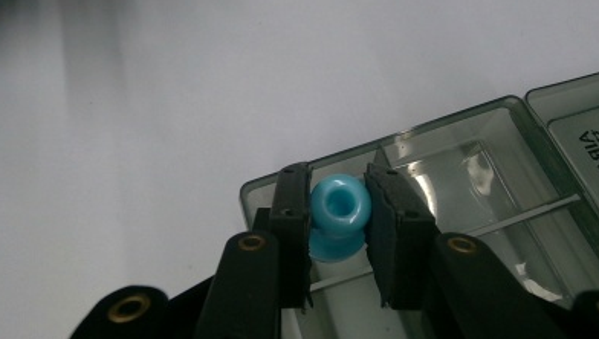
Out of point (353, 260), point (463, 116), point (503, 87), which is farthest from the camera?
point (503, 87)

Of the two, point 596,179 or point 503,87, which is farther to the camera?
point 503,87

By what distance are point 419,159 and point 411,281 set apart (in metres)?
0.127

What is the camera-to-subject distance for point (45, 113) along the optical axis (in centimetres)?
22.6

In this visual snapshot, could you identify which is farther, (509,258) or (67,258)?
(67,258)

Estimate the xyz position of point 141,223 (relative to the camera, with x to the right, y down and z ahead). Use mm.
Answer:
(-90, 31, 191)

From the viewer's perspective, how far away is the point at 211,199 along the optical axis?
0.191m

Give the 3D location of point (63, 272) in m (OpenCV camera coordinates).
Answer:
(-0.133, 0.058, 0.188)

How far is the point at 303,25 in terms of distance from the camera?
223mm

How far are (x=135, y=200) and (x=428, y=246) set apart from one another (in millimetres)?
180

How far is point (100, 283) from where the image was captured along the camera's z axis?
7.21 inches

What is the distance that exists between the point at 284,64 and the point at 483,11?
0.131 metres

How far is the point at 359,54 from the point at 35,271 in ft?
0.755

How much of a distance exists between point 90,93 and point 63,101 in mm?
20

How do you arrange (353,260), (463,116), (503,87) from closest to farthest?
1. (463,116)
2. (353,260)
3. (503,87)

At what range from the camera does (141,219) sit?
19.2 cm

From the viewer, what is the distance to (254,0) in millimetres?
236

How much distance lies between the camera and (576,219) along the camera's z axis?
0.426 ft

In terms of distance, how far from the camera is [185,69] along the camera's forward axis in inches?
8.80

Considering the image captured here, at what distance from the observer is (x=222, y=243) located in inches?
7.14

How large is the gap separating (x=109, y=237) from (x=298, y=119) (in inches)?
5.07

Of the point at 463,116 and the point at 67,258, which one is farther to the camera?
the point at 67,258

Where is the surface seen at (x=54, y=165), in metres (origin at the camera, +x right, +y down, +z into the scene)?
(-0.156, -0.002, 0.212)
